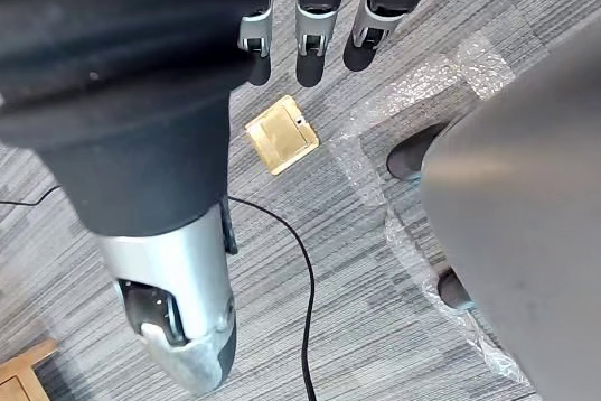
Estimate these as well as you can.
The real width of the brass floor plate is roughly 4in.
